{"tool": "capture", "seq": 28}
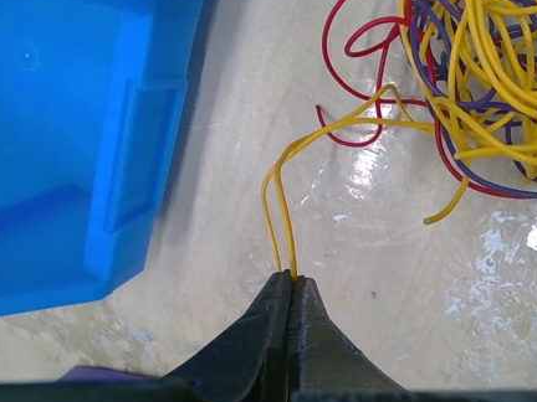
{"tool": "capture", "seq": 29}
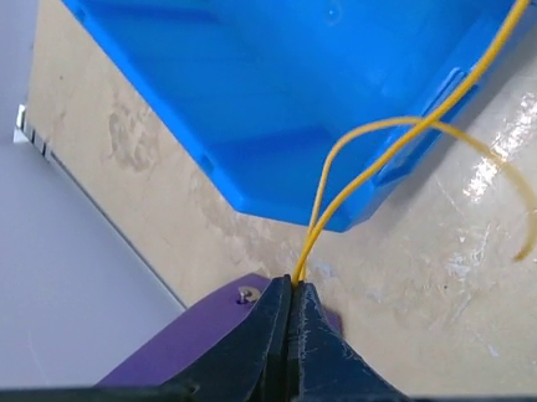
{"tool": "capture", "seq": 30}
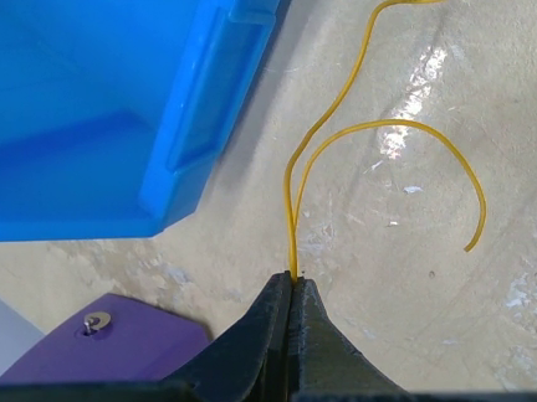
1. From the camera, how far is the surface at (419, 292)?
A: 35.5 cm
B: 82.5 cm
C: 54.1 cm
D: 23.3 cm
D
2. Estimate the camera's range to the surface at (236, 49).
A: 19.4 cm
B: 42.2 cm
A
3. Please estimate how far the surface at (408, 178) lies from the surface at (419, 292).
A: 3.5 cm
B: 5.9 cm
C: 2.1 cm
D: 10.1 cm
B
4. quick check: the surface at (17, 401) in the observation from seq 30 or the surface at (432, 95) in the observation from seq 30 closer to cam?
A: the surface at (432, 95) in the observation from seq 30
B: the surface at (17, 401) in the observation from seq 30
B
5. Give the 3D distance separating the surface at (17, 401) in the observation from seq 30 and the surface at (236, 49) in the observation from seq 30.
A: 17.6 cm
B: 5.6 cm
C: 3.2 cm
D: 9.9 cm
A
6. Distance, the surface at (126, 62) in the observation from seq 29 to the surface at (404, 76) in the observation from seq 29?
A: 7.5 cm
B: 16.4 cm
B
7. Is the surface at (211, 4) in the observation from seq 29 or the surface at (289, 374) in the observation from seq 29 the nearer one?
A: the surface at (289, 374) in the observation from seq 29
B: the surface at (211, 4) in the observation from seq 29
A
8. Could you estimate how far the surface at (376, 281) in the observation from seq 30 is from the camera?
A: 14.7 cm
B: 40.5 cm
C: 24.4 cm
C
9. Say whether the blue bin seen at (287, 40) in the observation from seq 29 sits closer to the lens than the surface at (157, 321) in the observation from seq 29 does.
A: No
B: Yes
B
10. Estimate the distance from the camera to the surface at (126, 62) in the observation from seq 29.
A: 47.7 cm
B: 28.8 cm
B
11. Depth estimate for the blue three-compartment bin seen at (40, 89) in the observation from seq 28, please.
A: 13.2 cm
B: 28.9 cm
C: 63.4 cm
B
